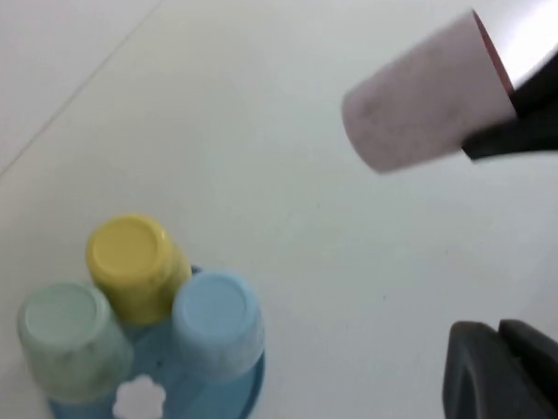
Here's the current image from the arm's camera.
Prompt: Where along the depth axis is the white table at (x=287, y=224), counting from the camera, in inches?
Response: 23.1 in

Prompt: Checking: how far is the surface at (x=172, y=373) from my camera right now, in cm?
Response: 50.2 cm

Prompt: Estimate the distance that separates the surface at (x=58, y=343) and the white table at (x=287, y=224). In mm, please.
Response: 276 mm

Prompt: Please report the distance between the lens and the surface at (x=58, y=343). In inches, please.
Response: 14.6 in

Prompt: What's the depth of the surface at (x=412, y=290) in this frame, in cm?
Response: 56.0 cm

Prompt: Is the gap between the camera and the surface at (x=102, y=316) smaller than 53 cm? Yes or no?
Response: Yes

